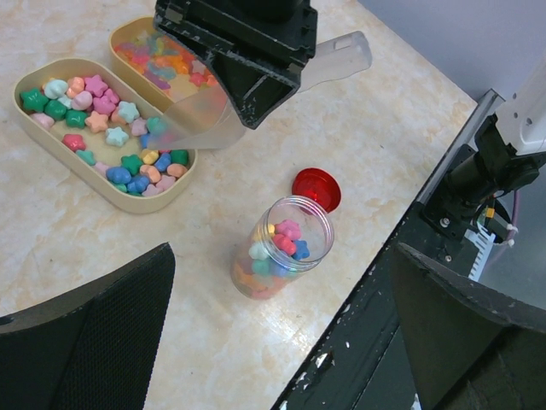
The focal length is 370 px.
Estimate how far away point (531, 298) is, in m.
0.522
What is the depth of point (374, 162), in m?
0.542
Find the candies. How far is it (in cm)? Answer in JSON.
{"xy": [97, 128], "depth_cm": 40.0}
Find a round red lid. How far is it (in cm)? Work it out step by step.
Location: (316, 188)
Edges: (296, 176), (340, 199)
Span in the image = √((340 − 296)² + (199 − 176)²) = 50 px
Physical span ≈ 6.5 cm
Distance = focal length × physical span / span in the image = 370 × 6.5 / 50 = 48.1 cm
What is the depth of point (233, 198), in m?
0.435
